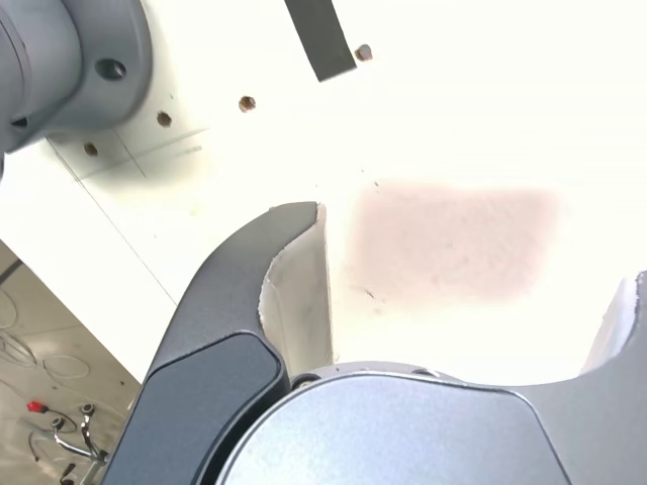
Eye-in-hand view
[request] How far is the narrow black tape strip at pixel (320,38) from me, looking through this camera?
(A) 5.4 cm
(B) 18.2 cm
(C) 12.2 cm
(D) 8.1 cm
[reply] (B)
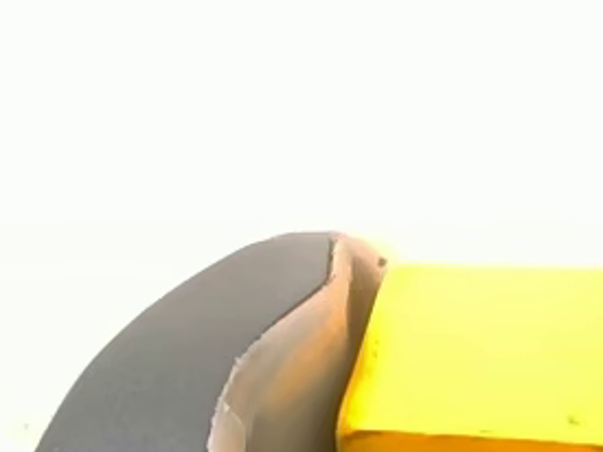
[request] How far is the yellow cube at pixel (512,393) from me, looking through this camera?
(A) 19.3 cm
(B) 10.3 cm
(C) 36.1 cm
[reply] (B)
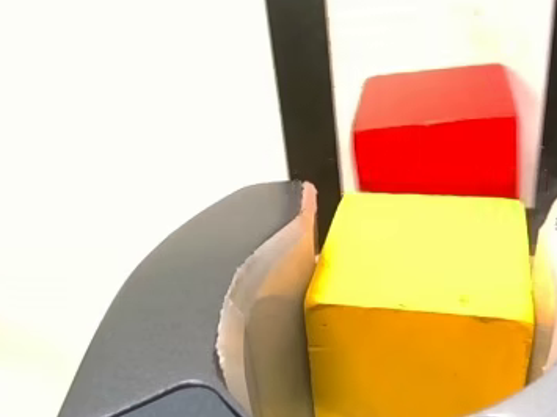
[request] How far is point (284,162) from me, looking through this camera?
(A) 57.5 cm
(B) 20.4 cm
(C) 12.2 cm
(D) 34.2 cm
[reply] (B)
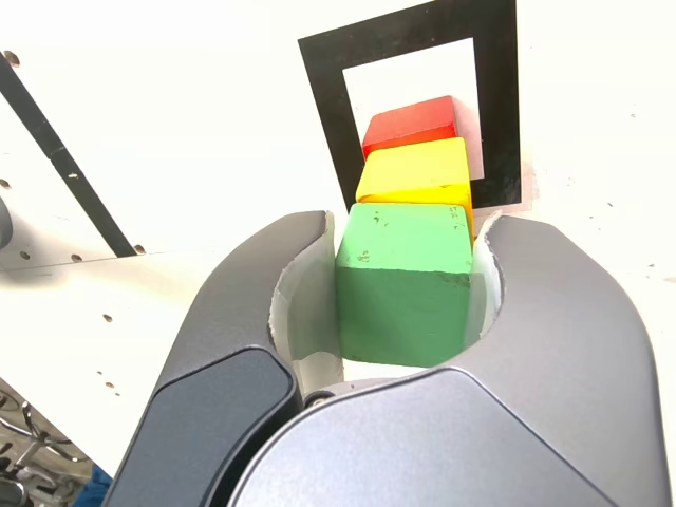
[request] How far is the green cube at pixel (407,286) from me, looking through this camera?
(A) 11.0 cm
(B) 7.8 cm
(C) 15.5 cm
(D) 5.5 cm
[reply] (A)
